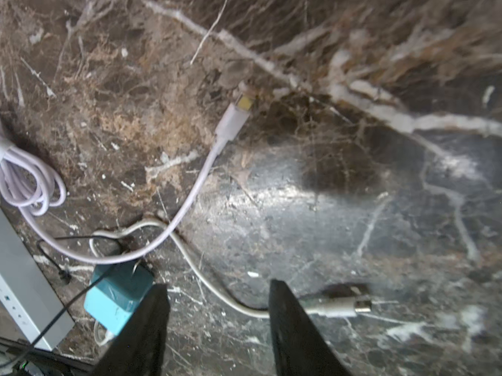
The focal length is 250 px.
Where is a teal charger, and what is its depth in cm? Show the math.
Location: (112, 302)
Endpoints: (97, 320), (140, 265)
Apparent size = √((140 − 97)² + (320 − 265)²) = 70 px
Real size ≈ 5.1 cm
Distance = focal length × real size / apparent size = 250 × 5.1 / 70 = 18.2 cm
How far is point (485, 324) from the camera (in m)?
0.11
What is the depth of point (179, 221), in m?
0.15
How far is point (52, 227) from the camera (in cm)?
23.6
